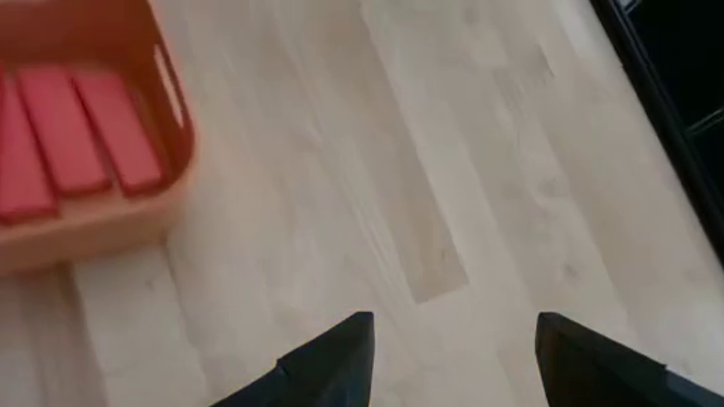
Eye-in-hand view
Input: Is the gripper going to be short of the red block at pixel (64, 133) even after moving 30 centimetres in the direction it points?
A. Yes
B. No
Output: B
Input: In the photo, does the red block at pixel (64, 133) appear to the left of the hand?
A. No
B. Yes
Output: B
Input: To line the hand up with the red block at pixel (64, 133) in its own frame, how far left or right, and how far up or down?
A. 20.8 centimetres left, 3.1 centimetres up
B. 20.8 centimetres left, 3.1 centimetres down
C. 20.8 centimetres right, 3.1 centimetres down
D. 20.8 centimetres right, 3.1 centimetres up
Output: A
